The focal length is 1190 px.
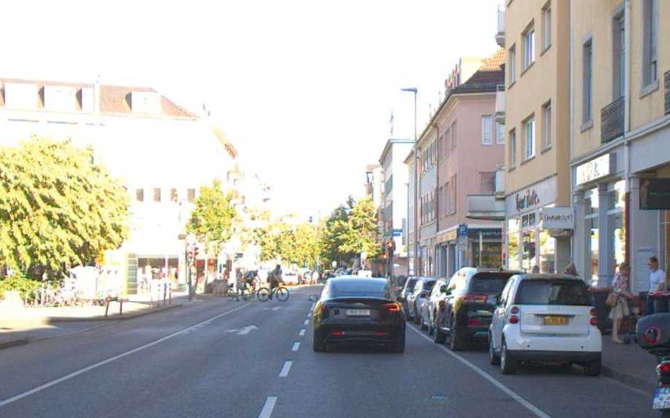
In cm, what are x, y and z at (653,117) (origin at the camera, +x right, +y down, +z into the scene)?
(700, -191, 2611)

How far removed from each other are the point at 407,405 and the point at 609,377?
5.72 metres

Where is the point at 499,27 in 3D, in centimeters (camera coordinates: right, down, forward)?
(672, -705, 4896)

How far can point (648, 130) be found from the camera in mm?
26115

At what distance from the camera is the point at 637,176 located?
91.1 feet

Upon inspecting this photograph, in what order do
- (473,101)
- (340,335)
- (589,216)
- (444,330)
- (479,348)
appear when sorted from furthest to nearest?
(473,101), (589,216), (444,330), (479,348), (340,335)

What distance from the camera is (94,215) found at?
55685 mm

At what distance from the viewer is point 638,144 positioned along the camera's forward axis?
27.5m

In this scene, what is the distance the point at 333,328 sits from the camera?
22.8m

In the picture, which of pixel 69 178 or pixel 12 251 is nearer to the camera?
pixel 12 251

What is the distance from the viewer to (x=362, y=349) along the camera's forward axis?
24.3 m

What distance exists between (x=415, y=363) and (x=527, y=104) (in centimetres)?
2429

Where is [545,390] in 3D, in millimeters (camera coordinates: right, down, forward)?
(2847, 2338, 15942)

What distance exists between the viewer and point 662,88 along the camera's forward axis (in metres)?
25.5

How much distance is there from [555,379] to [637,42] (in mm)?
12292

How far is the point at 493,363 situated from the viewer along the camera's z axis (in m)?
20.5

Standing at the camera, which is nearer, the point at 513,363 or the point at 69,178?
the point at 513,363

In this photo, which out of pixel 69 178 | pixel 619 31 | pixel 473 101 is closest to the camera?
pixel 619 31

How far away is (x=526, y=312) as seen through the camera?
18.7 meters

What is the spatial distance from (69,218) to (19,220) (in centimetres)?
240

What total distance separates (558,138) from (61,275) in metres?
23.9

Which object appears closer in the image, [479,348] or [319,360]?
[319,360]

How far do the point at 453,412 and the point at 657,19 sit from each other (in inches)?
596
